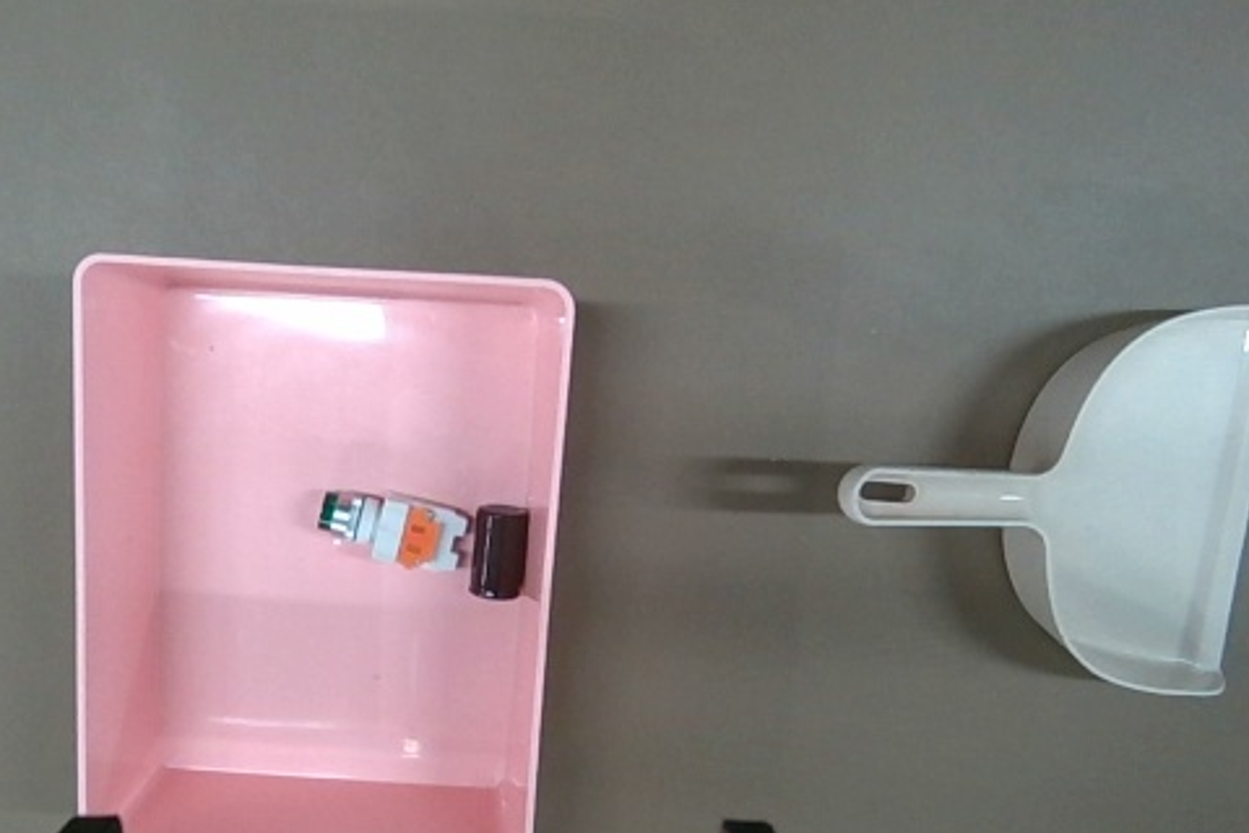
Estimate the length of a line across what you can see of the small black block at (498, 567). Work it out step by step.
Actual size ~ 5.5 cm
Edge pixels: (496, 600), (503, 507)
Size in the image = sqrt((503 - 496)**2 + (600 - 507)**2) = 93 px
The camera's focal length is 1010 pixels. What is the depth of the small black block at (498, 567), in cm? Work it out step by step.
Depth = focal length * actual size / size in the image = 1010 * 5.5 / 93 = 59.7 cm
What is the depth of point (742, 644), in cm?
62.4
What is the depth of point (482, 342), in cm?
58.8
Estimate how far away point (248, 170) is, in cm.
57.2
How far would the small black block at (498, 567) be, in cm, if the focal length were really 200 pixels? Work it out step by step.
Depth = focal length * actual size / size in the image = 200 * 5.5 / 93 = 11.8 cm
